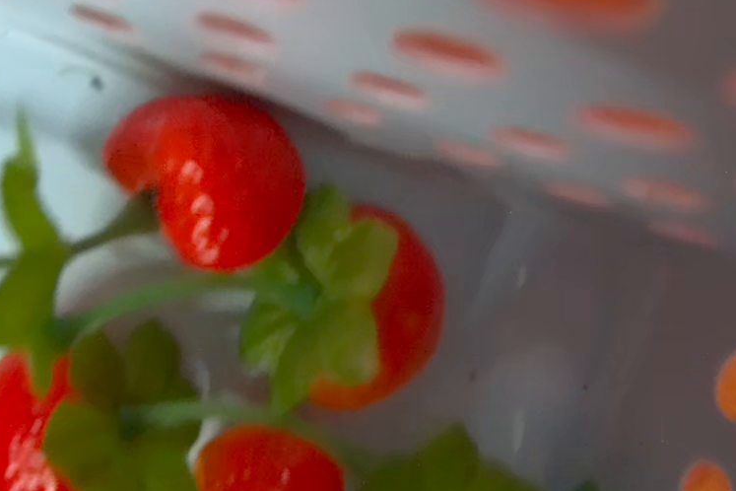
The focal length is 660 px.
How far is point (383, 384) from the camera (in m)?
0.101
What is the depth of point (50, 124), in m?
0.102
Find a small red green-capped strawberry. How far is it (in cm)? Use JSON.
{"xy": [204, 149], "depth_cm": 9.1}
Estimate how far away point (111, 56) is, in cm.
9.8
